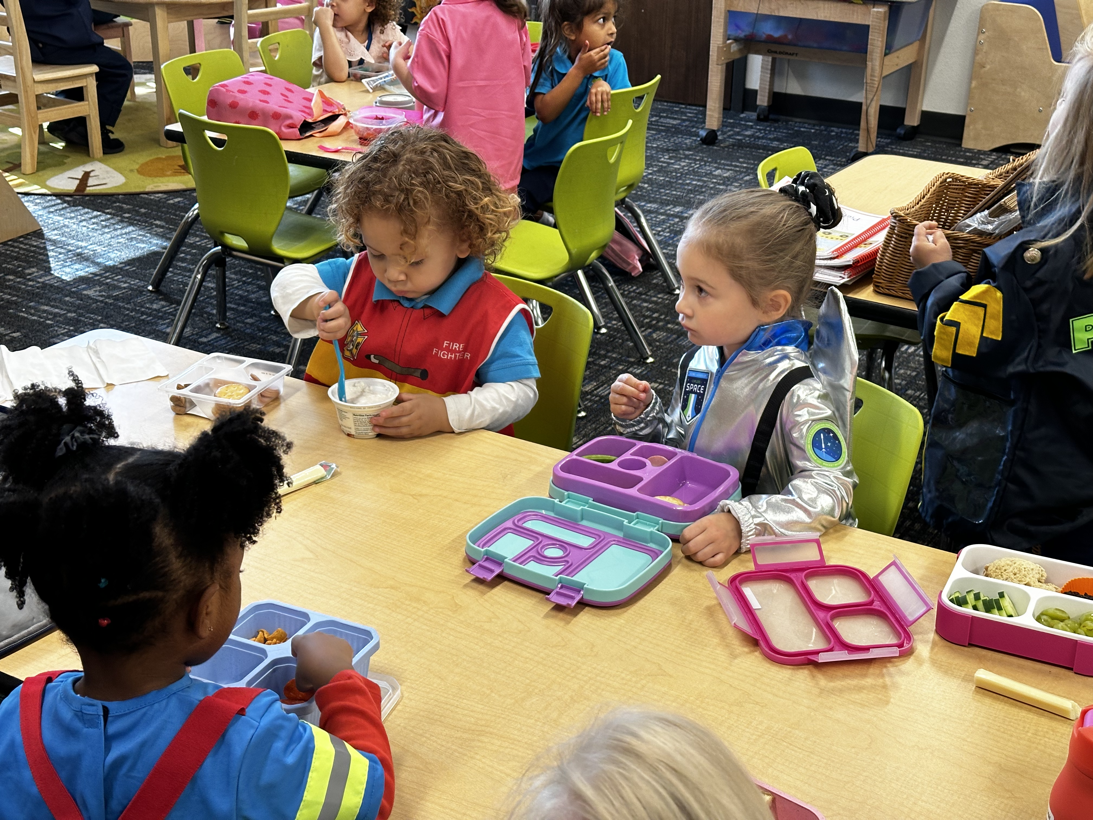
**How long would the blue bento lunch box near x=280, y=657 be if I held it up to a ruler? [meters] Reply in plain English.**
The estimated length of the blue bento lunch box near x=280, y=657 is 0.21 metres.

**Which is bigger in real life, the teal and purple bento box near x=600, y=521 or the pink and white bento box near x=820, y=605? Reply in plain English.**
In reality, between the teal and purple bento box near x=600, y=521 and the pink and white bento box near x=820, y=605, the bigger object is the teal and purple bento box.

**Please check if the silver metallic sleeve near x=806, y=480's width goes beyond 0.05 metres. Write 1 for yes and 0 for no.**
1

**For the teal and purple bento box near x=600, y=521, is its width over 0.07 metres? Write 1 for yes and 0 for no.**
1

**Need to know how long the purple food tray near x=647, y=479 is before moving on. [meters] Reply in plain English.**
Tip to tip, the purple food tray near x=647, y=479 measures about 0.22 metres.

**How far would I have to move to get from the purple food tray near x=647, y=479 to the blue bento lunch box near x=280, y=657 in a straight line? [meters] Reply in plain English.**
Going straight from the purple food tray near x=647, y=479 to the blue bento lunch box near x=280, y=657 covers 0.51 metres.

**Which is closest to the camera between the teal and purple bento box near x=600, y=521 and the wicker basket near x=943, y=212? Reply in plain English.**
Between the wicker basket near x=943, y=212 and the teal and purple bento box near x=600, y=521, the nearer to the camera turns out to be the teal and purple bento box.

